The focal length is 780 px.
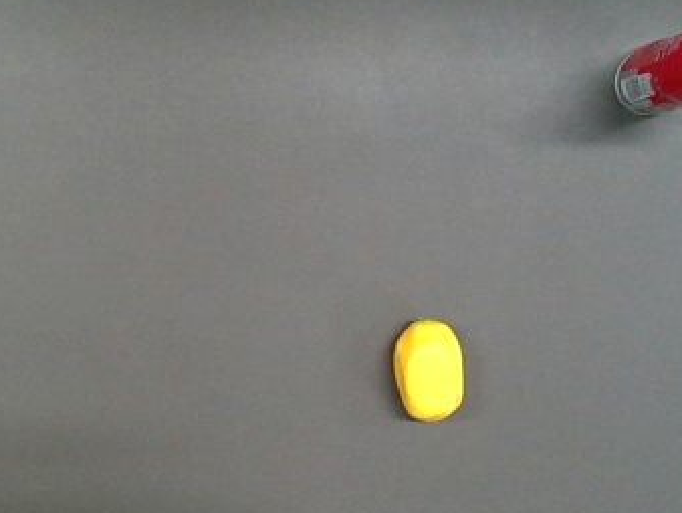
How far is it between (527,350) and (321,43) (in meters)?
0.29

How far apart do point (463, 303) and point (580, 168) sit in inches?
5.46

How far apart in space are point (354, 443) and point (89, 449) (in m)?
0.22

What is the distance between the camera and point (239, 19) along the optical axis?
0.60m

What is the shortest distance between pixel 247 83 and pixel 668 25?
0.33 metres

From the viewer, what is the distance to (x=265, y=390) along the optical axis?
2.059 feet

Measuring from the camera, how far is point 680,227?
65.4 centimetres

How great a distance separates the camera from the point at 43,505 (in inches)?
24.22

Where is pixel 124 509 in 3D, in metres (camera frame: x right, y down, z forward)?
(-0.182, 0.213, 0.623)

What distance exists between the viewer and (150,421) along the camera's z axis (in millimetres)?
619

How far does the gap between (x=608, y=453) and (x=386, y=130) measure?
326 millimetres

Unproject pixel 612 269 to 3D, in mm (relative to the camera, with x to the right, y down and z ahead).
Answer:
(215, 12, 651)

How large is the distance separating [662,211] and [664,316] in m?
0.09

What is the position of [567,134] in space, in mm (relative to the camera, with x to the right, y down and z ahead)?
(174, -93, 638)

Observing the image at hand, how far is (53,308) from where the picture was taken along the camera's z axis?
60.4 cm

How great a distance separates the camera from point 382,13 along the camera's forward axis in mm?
615

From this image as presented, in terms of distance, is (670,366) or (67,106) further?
(670,366)

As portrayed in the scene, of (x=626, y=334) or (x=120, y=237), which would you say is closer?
(x=120, y=237)

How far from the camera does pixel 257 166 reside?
0.61 metres

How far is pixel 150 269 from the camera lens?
0.61 meters
